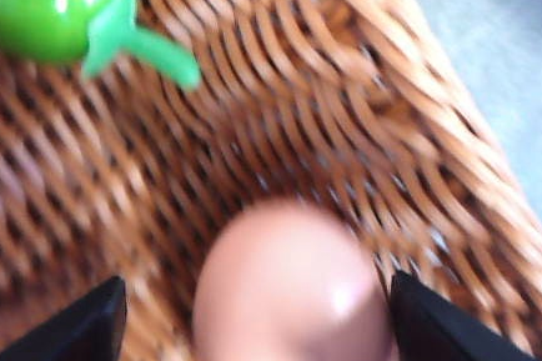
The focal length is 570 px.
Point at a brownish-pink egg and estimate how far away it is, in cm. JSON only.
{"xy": [296, 351], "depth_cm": 11.3}
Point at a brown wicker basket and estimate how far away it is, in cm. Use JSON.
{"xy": [19, 182], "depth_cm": 13.1}
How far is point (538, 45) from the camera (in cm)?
20.5
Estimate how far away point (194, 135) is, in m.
0.15
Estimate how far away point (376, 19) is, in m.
0.11
